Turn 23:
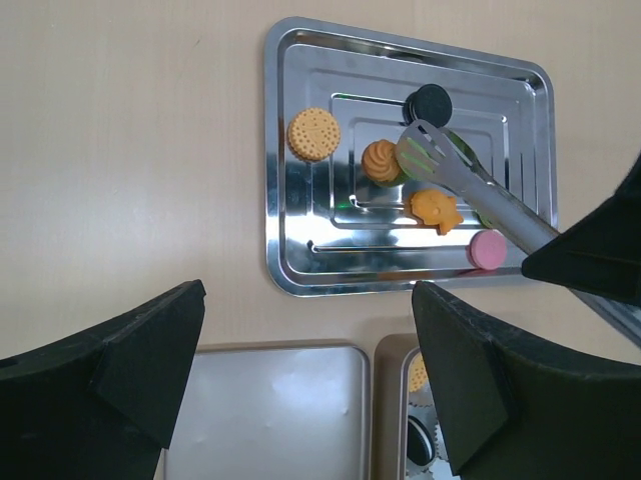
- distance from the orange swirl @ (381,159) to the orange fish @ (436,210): 3.1 inches
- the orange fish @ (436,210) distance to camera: 15.7 inches
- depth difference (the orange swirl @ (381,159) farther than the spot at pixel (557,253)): 4.8 inches
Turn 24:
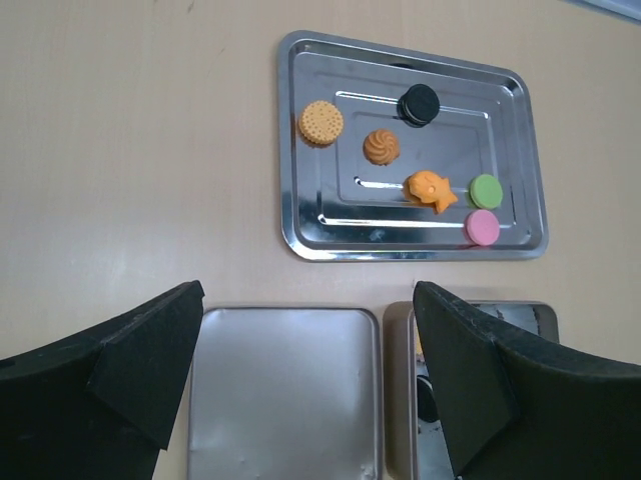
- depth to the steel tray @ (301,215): 16.0 inches
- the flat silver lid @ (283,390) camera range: 14.7 inches
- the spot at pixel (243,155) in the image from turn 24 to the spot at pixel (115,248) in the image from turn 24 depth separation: 2.0 inches
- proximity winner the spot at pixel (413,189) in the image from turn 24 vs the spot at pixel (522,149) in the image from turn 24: the spot at pixel (413,189) in the image from turn 24
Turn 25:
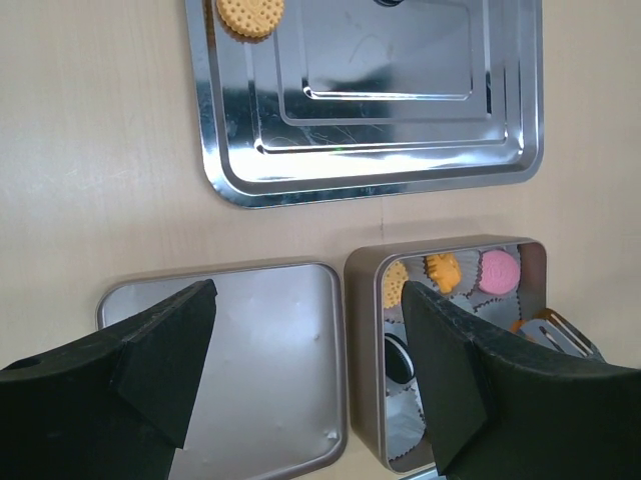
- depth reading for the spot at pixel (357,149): 13.3 inches
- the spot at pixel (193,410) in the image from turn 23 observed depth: 13.0 inches
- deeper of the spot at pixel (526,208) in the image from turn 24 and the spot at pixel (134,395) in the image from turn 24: the spot at pixel (526,208) in the image from turn 24
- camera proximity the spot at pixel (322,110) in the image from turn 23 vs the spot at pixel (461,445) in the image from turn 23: the spot at pixel (461,445) in the image from turn 23
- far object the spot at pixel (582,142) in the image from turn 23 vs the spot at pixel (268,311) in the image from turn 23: the spot at pixel (582,142) in the image from turn 23
